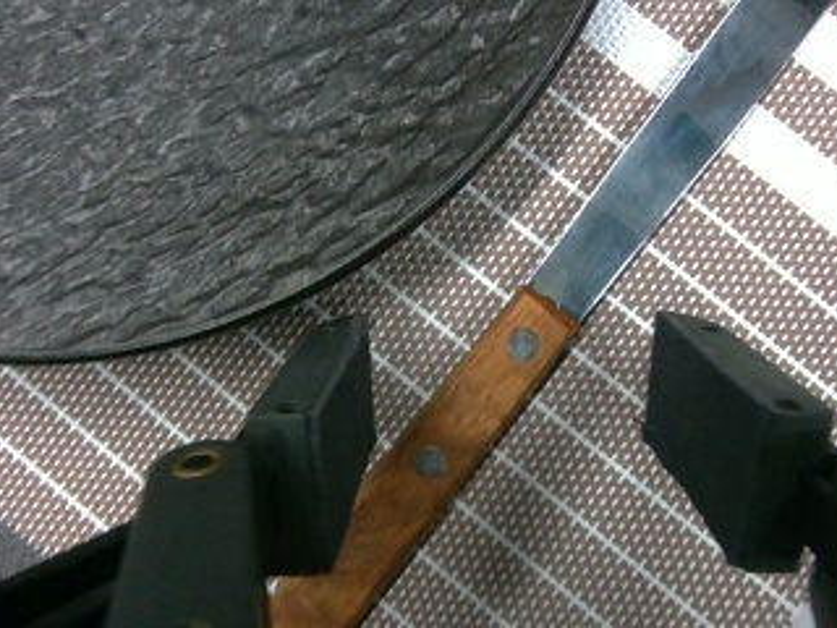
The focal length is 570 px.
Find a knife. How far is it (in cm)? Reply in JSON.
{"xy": [419, 474], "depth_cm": 10.2}
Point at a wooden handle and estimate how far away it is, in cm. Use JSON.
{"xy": [451, 438], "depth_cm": 10.2}
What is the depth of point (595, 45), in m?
0.111
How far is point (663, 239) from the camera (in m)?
0.110
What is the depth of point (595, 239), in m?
0.107
